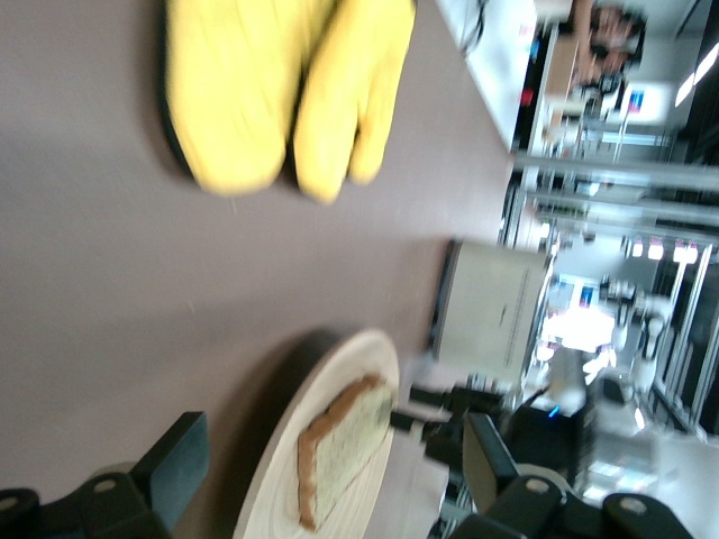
| the plate at (x=261, y=505) left-right offset | left by 6.0 cm |
| jaw tip to the bread slice at (x=343, y=437) distance | 25.1 cm |
| the plate at (x=261, y=505) depth | 29.6 cm |
